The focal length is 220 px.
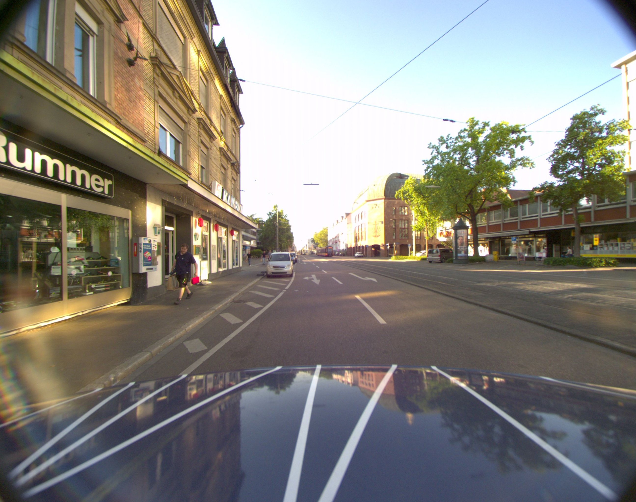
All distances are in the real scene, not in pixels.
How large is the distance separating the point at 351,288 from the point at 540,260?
2679 centimetres

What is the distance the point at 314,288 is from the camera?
10.3 meters

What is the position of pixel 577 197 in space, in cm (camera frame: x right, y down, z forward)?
(2281, -490, 1974)

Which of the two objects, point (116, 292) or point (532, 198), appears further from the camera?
point (532, 198)

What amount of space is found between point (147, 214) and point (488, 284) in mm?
13663

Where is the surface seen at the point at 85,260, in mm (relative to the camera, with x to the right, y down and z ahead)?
(-6393, 204, 6115)

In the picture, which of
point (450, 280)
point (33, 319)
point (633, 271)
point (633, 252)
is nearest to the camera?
point (33, 319)

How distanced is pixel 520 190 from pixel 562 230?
2865 inches

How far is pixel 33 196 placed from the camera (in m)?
4.04

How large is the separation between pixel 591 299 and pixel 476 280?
4.59 meters

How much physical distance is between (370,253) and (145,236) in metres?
59.5

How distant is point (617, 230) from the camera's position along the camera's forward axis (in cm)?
2127

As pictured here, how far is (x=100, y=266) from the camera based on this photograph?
6.05m

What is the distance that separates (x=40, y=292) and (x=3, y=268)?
104 inches

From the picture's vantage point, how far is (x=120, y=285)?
6253mm

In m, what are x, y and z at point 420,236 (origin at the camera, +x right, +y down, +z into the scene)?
(28.23, -4.65, 62.46)

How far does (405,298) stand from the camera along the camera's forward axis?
7.69 metres

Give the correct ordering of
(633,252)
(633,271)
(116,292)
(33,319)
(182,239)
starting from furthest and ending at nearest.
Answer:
1. (633,252)
2. (633,271)
3. (182,239)
4. (116,292)
5. (33,319)

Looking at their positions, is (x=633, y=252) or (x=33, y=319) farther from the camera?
(x=633, y=252)

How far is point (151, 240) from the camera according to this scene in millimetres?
7380

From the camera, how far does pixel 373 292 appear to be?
8.82 metres

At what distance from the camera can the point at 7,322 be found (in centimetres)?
362

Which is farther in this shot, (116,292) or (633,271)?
(633,271)
